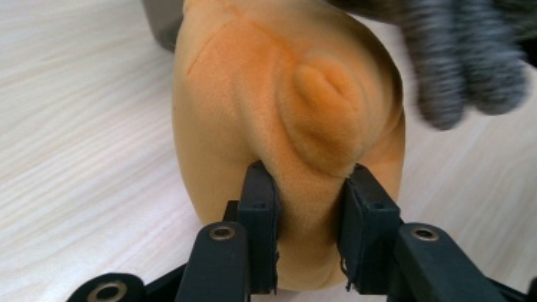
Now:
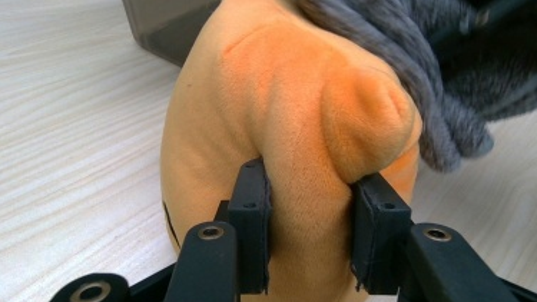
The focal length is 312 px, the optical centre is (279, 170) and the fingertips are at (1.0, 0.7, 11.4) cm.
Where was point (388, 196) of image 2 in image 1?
[389, 207]
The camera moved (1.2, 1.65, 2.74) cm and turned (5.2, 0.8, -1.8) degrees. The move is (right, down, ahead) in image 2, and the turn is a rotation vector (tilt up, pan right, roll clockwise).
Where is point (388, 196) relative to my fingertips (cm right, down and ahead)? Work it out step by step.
Match in image 1: (389, 207)
Lens distortion: small
Corrected for the turn = (389, 207) rotated by (-5.2, -0.8, 1.8) degrees = (384, 239)
Disparity in y = 239 − 196 = 43 px
Pixels from centre = 239 − 170 = 69 px
Depth = (focal length × move down − pixels from centre × move ahead) ÷ disparity = (312 × 1.65 − 69 × 2.74) ÷ 43 = (514.8 − 189.06) ÷ 43 = 325.74 ÷ 43 = 7.6 cm
Right of the camera = (x − centre x) × depth ÷ focal length = (388 − 279) × 7.6 ÷ 312 = 2.7 cm
Down from the camera = (y − centre y) × depth ÷ focal length = (196 − 170) × 7.6 ÷ 312 = 0.6 cm
From the fingertips = (right, down, depth) − fingertips = (2.7, 0.6, 7.6) − (1.0, 0.7, 11.4) = (1.7, -0.1, -3.8) cm
Would closing now pinch that exact spot? maybe
